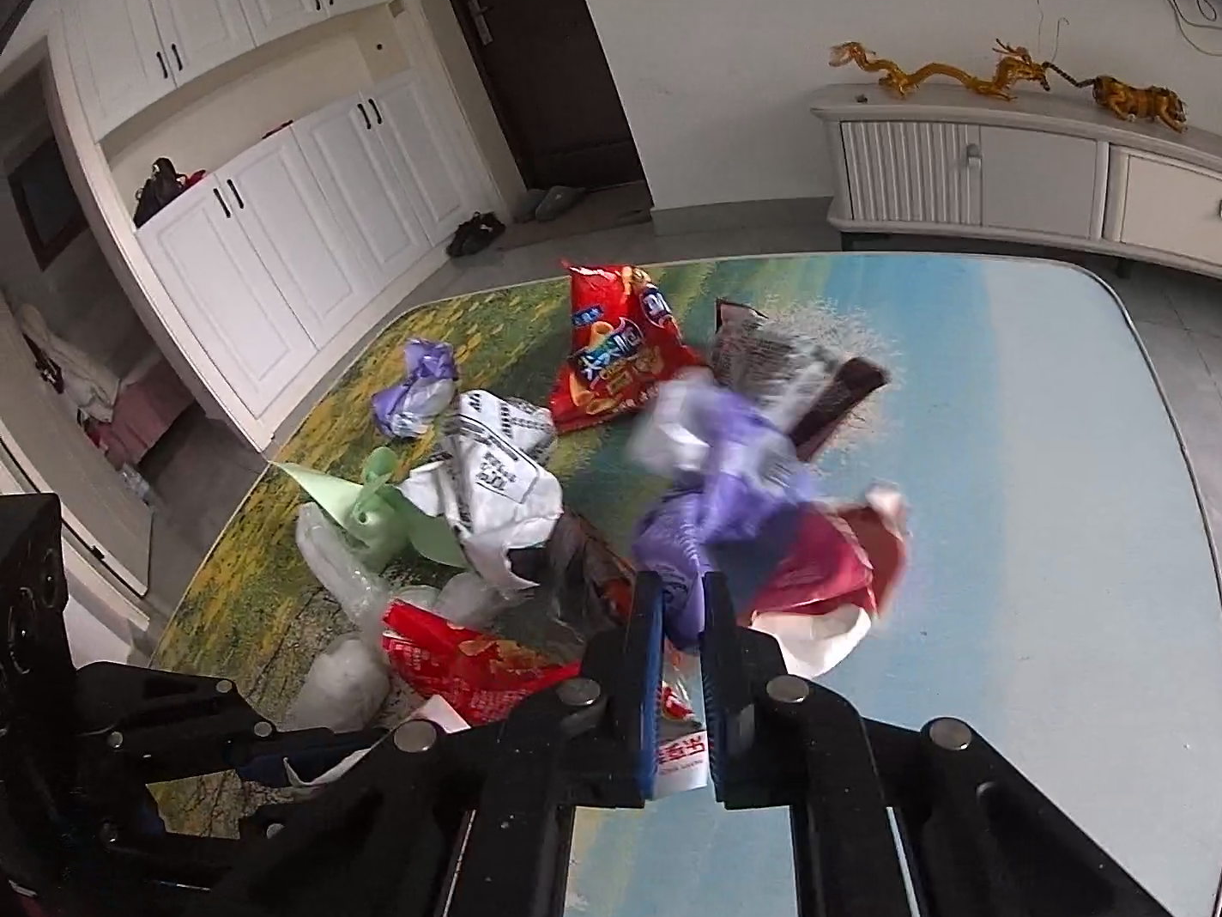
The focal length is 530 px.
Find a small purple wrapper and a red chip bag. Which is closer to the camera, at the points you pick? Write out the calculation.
Small purple wrapper: pixel (416, 390), depth ≈ 27.9 cm
Red chip bag: pixel (614, 360), depth ≈ 24.7 cm
Compare the depths: 24.7 < 27.9
Closer to the camera: red chip bag
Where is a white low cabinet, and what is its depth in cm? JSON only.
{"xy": [1072, 183], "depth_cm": 75.0}
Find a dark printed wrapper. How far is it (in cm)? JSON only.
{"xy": [772, 364], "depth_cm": 19.7}
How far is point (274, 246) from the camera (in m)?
1.370
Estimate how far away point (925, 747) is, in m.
0.065
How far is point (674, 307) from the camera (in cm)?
30.6
